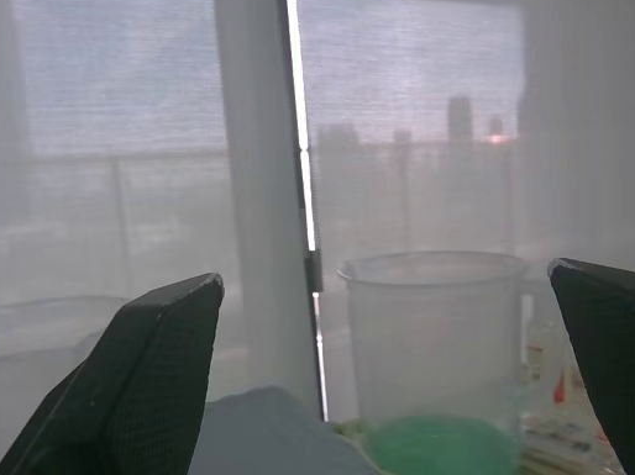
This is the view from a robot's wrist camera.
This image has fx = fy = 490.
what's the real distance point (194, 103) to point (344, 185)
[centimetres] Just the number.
26.7
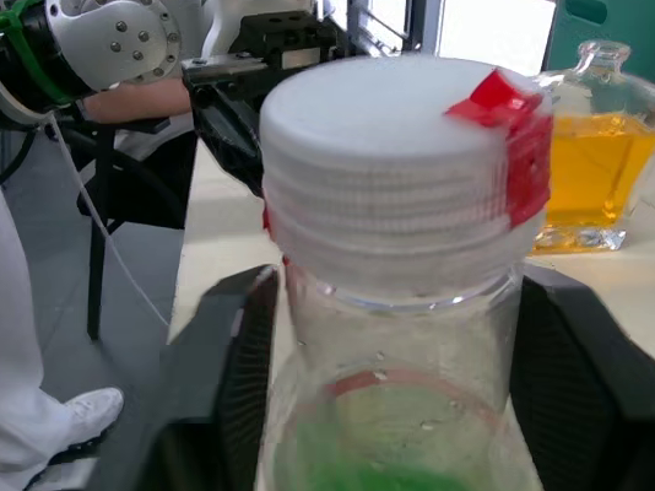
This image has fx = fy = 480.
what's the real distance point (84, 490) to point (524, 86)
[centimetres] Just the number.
7.3
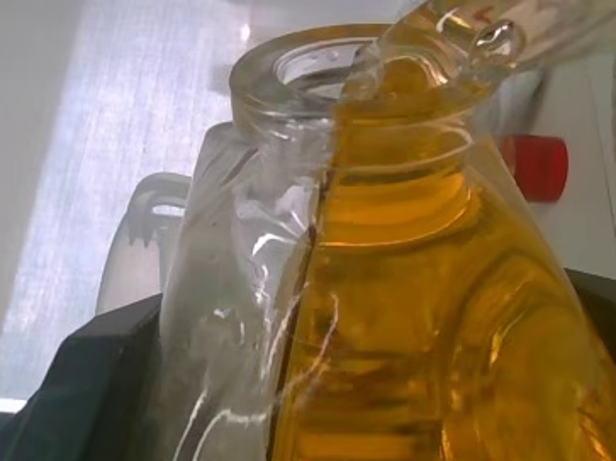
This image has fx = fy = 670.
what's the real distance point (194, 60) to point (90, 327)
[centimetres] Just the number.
79.4
